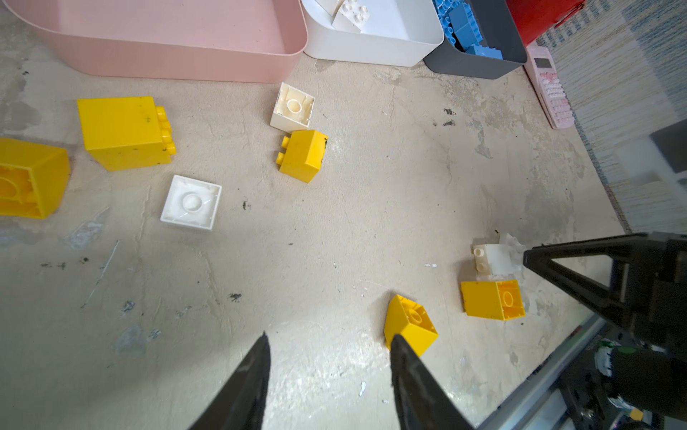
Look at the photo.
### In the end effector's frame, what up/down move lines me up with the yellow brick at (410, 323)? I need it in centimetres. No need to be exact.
7 down

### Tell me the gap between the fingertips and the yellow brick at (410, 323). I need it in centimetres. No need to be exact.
12

